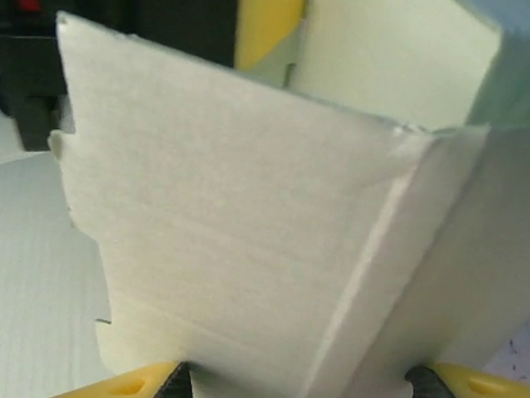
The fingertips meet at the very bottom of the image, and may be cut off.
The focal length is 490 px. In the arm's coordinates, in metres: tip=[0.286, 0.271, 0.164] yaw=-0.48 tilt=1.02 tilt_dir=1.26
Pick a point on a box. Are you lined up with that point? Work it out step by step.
Box: pixel (269, 212)
Spot straight below the gripper: (303, 387)
Error right in the picture ≈ 0.007 m, after correcting for the viewing angle (in raw pixels, the point is left of the landing spot)
Error up in the picture ≈ 0.015 m
Picture right, in the arm's axes = (cos(yaw), sin(yaw)) = (cos(-0.48), sin(-0.48)) = (0.887, -0.462)
Picture up, in the arm's axes = (-sin(yaw), cos(yaw)) = (0.462, 0.887)
Move = error right · picture right + error up · picture up = 0.007 · (0.887, -0.462) + 0.015 · (0.462, 0.887) = (0.013, 0.010) m
Goal = tip + move = (0.286, 0.271) + (0.013, 0.010) = (0.299, 0.281) m
Distance to move = √(0.013² + 0.010²) = 0.016 m
Lined up (within 0.02 m)? 0.016 < 0.02, so yes
